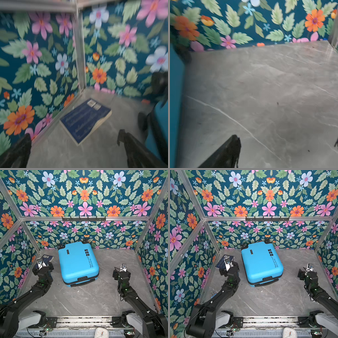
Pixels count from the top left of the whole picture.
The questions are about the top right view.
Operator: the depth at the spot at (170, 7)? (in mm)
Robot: Estimated at 431 mm.
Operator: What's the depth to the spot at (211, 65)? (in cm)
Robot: Roughly 43.6 cm from the viewpoint.
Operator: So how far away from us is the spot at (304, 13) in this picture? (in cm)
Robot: It's 37.5 cm away.
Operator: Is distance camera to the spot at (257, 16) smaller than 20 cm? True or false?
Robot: false
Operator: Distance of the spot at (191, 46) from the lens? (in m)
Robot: Around 0.513 m.
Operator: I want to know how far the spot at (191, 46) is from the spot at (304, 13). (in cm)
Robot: About 45.5 cm.
